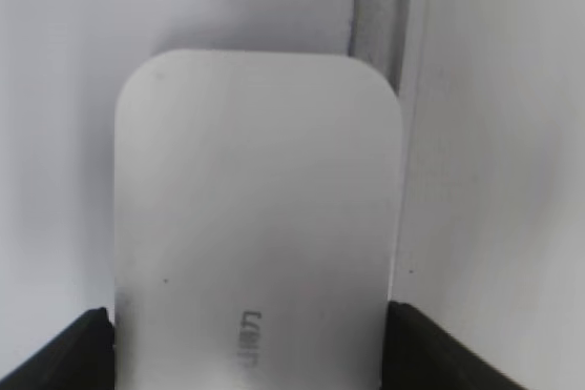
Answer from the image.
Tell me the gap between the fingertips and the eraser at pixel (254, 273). 2.3 centimetres
